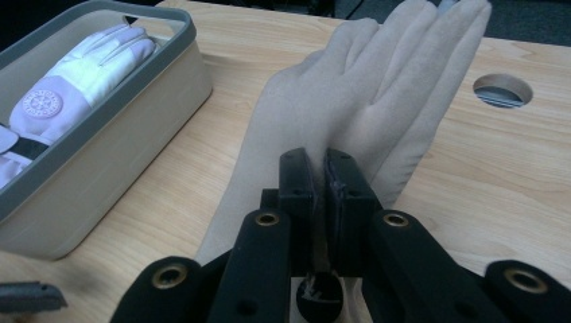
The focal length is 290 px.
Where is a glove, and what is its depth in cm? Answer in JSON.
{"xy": [96, 65], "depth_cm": 28.7}
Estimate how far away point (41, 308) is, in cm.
19.2
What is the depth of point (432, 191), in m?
0.237
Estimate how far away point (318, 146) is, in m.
0.111
